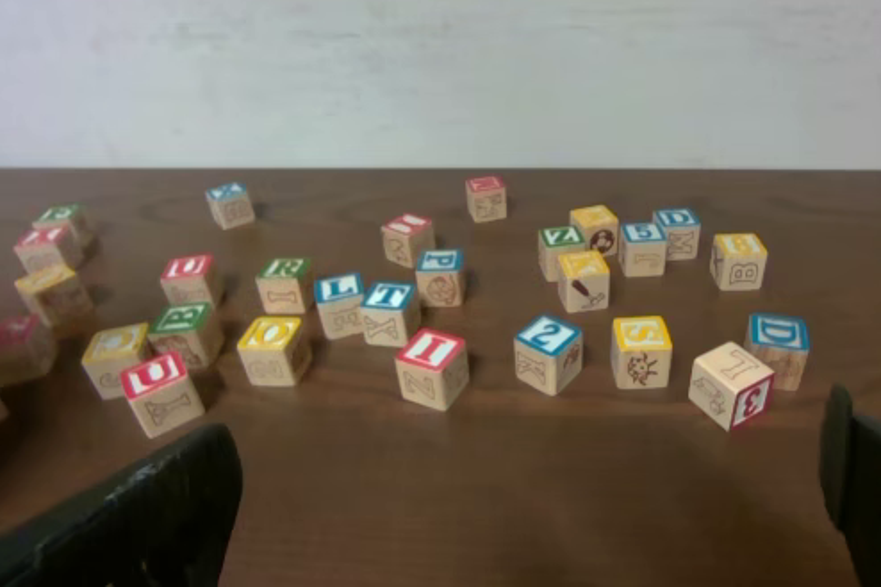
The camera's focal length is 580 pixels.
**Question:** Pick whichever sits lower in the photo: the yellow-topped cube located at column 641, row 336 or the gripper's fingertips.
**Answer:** the gripper's fingertips

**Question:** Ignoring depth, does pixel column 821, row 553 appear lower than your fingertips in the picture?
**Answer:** yes

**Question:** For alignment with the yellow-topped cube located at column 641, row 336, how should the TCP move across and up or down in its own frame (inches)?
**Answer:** right: 2.5 inches and down: 4.0 inches

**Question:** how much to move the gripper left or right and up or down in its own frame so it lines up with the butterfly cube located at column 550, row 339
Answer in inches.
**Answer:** right: 0.5 inches and down: 4.1 inches

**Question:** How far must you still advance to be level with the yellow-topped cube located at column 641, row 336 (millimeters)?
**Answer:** ~210 millimeters

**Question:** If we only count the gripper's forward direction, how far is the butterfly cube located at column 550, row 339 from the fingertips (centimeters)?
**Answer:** ~20.9 centimeters

